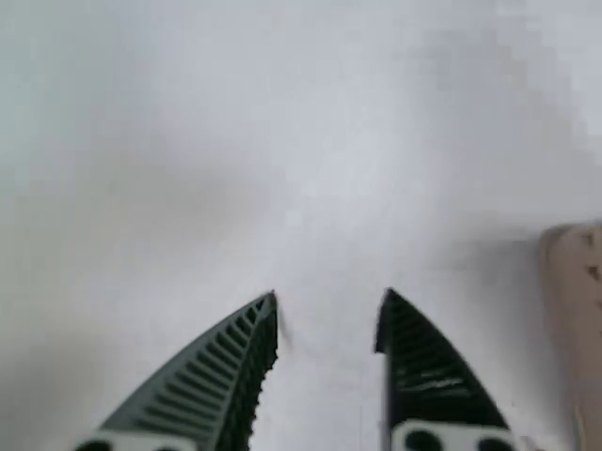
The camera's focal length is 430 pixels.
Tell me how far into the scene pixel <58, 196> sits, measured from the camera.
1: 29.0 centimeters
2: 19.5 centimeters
2
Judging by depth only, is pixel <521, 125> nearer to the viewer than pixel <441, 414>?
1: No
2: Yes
1
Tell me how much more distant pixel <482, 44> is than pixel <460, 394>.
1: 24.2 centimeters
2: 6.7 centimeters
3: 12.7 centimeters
3
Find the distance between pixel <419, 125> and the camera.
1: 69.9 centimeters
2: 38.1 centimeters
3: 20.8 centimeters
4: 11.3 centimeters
3
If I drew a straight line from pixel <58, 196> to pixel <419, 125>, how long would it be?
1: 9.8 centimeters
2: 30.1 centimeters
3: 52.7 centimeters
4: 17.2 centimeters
4
